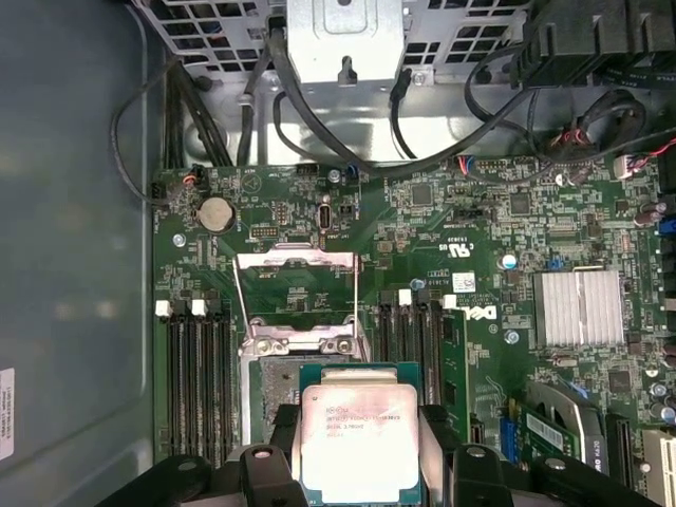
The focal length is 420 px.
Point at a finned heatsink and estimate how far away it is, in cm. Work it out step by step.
Pixel: (580, 306)
Edges: (536, 311), (622, 306)
Apparent size = √((622 - 536)² + (311 - 306)²) = 86 px
Physical size ≈ 4.7 cm
Distance from the camera = focal length · physical size / apparent size = 420 · 4.7 / 86 = 23.0 cm
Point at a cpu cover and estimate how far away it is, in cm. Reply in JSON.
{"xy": [294, 259], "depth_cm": 24.8}
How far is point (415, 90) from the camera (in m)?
0.269
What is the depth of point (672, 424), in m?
0.233
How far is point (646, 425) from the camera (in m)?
0.237
